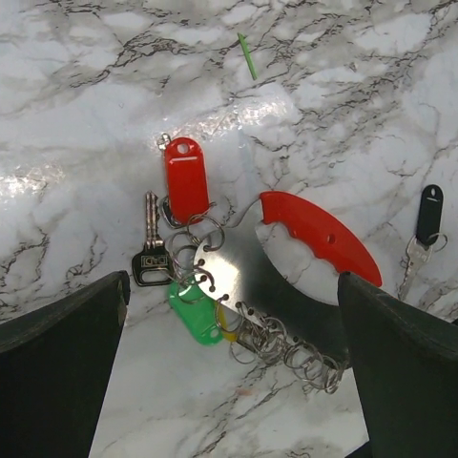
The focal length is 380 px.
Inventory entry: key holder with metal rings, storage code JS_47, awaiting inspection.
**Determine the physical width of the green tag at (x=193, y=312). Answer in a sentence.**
The estimated width of the green tag at (x=193, y=312) is 22 mm.

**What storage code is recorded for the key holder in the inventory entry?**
The recorded storage code is JS_47.

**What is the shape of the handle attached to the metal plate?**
A curved arc

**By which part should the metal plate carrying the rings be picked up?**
By its handle

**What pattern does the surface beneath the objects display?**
The surface displays a marble pattern with dark veins on a pale background.

